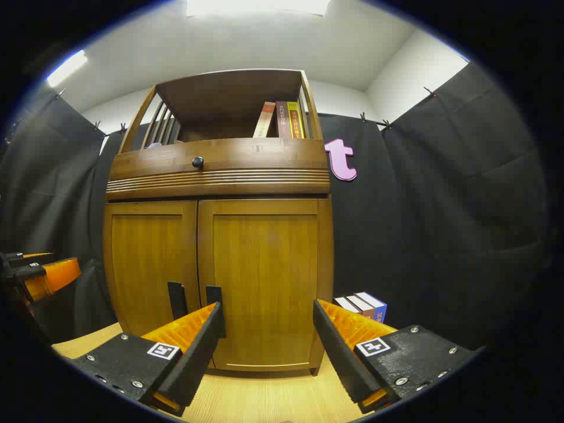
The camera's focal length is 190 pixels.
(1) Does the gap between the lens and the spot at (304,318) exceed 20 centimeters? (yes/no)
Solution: Yes.
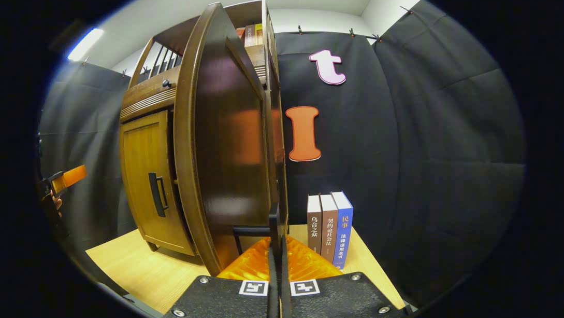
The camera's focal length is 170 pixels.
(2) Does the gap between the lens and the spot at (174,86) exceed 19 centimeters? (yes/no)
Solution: Yes.
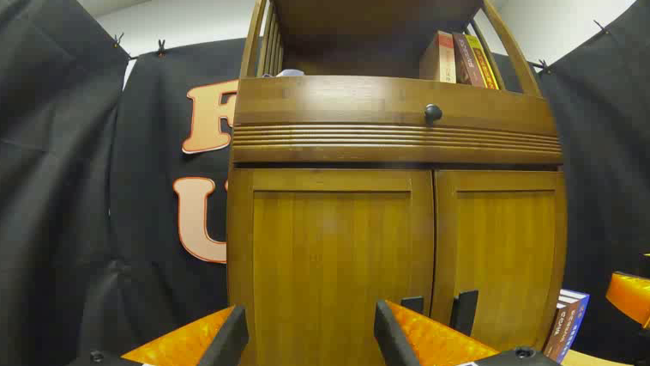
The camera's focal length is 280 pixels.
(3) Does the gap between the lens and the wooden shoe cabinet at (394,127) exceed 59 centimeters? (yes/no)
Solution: No.
